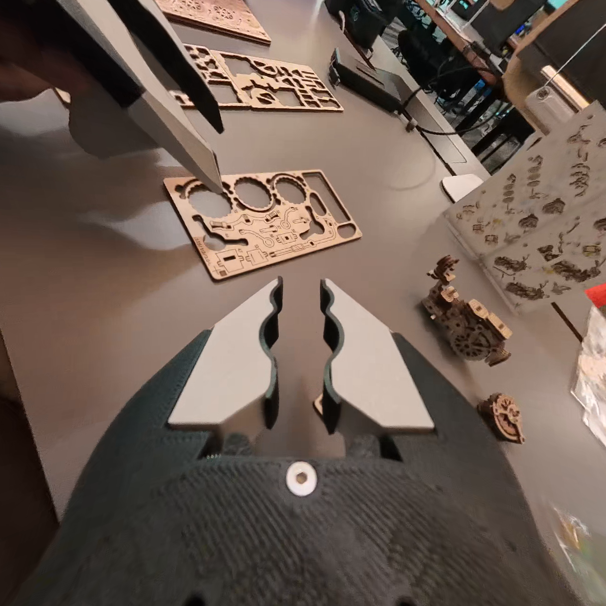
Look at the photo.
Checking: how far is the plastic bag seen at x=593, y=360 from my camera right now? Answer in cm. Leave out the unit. 38.4
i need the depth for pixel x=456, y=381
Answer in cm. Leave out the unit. 24.2
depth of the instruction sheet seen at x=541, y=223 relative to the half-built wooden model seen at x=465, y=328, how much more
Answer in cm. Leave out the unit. 7.0
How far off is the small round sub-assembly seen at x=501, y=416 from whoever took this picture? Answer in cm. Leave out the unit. 22.6
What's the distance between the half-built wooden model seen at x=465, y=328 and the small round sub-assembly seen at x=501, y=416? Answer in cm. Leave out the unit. 8.2
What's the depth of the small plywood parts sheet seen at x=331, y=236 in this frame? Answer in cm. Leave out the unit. 25.0
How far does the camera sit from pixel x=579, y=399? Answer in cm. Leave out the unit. 32.0
